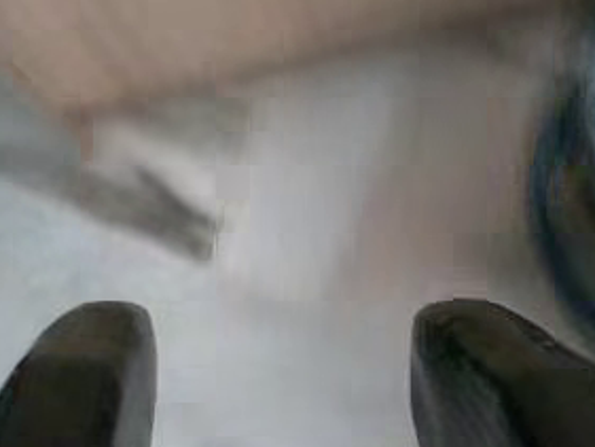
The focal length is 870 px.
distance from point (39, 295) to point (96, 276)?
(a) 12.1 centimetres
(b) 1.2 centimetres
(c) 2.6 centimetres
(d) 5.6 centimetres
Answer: d
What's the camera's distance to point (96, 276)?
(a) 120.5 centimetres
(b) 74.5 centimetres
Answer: b
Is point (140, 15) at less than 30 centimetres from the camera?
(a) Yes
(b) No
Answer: b
